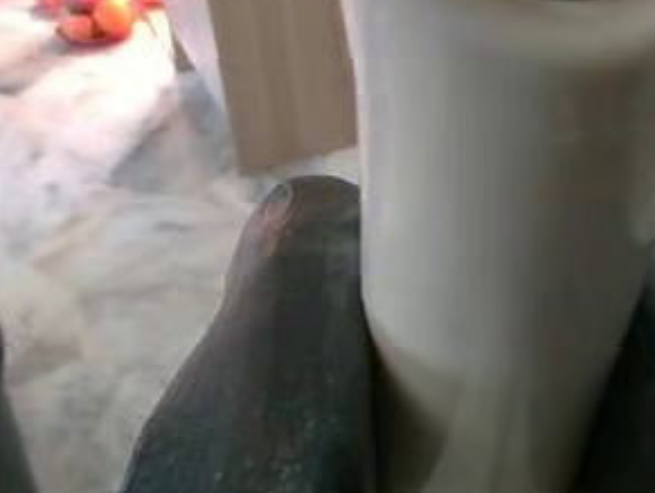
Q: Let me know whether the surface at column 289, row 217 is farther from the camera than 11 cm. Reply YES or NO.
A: NO.
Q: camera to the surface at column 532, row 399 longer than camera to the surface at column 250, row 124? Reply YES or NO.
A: NO.
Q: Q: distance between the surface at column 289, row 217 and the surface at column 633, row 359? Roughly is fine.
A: 3 cm.
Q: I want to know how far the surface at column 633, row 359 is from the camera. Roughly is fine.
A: 7 cm.
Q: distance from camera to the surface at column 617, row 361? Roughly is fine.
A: 7 cm.
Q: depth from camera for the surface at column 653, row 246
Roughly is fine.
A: 6 cm.
